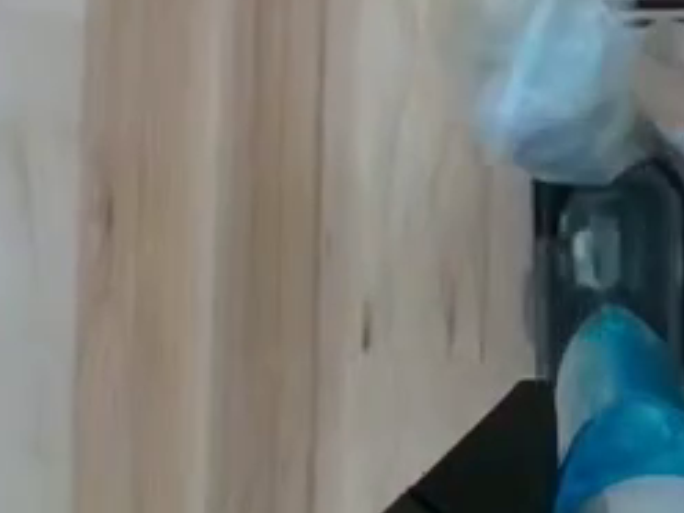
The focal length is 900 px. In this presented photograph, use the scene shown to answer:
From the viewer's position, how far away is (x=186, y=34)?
0.304 m

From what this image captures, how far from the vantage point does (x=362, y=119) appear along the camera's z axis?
290 millimetres

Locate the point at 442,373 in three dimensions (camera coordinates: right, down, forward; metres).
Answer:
(0.032, 0.037, 0.285)

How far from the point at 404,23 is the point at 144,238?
0.107m

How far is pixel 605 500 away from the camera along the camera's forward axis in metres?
0.077

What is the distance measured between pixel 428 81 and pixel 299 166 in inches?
1.94

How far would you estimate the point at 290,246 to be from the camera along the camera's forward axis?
0.296 metres

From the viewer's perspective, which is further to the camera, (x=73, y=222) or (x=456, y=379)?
(x=73, y=222)

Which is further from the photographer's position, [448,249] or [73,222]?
[73,222]

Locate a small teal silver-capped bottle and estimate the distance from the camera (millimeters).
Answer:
(655,511), 71 millimeters

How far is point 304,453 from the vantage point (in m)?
0.296

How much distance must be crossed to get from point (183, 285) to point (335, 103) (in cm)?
7.5

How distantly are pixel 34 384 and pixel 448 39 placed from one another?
0.172 meters

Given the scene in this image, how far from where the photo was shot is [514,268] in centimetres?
27.9

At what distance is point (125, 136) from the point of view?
0.309 metres

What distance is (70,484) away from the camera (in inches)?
12.36

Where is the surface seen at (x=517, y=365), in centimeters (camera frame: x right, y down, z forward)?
(5.5, 3.5, 27.9)
